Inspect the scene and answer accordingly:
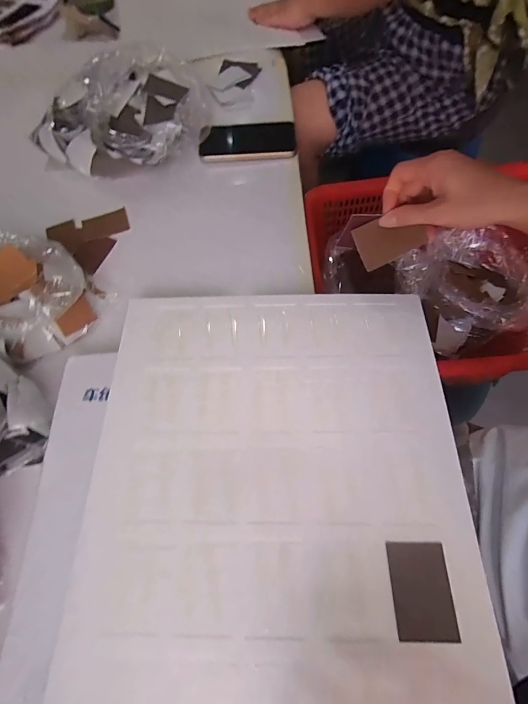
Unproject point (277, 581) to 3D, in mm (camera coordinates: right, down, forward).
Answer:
(12, 195, 295)

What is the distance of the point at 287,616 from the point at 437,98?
898mm

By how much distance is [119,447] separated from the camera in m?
0.356

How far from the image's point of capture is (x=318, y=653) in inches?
10.60

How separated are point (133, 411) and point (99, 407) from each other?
42mm

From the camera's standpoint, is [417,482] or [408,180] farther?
[408,180]

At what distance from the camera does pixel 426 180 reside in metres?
0.341

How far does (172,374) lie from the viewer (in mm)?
383

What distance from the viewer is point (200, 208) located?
537 mm

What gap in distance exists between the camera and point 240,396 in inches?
14.45

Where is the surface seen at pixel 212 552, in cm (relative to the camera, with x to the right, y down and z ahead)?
(-4.6, 17.9, 30.9)

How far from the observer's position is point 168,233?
1.728ft

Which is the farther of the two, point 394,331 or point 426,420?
point 394,331

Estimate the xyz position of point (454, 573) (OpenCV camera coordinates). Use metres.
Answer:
(0.158, 0.185, 0.288)

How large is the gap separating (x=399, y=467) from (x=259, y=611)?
173mm

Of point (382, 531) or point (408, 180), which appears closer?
point (382, 531)

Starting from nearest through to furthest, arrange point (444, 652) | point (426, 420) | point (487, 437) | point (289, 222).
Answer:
point (444, 652), point (426, 420), point (487, 437), point (289, 222)

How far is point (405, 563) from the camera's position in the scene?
0.970ft

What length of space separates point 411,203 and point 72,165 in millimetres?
531

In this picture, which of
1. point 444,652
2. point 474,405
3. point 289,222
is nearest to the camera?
point 444,652

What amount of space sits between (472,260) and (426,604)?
0.545 m

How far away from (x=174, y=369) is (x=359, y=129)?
634mm

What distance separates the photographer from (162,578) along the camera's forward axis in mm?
300
